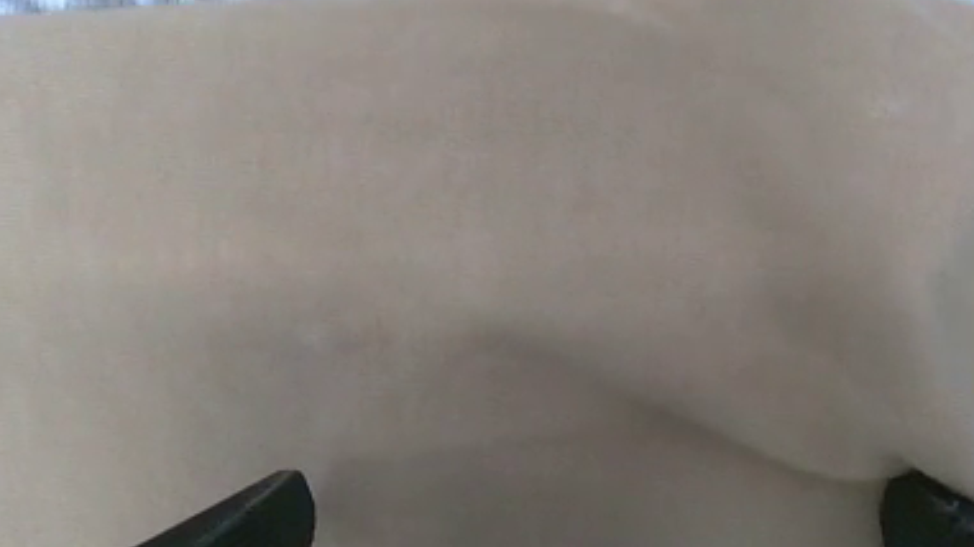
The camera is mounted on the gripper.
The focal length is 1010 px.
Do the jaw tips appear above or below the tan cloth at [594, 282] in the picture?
below
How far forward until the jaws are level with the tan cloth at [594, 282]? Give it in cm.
1.7
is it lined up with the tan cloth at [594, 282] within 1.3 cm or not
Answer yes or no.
no
